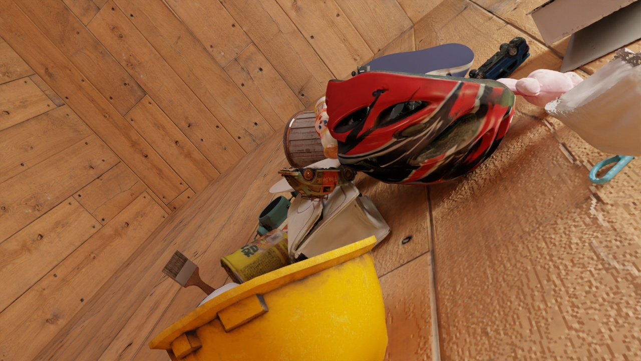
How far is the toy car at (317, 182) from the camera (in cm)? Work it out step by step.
Edges: (281, 175), (356, 173)
Real size ≈ 10.1 cm
Size in the image = √((356 - 281)² + (175 - 173)²) = 75 px
Focal length ≈ 460 px
Depth = focal length · real size / size in the image = 460 · 10.1 / 75 = 61.9 cm
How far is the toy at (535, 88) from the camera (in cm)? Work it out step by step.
Edges: (497, 80), (583, 79)
Real size ≈ 11.0 cm
Size in the image = √((583 - 497)² + (80 - 79)²) = 86 px
Depth = focal length · real size / size in the image = 460 · 11.0 / 86 = 58.8 cm
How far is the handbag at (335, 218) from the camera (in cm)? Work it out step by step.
Edges: (287, 228), (389, 228)
Real size ≈ 15.7 cm
Size in the image = 389 - 287 = 102 px
Depth = focal length · real size / size in the image = 460 · 15.7 / 102 = 70.8 cm
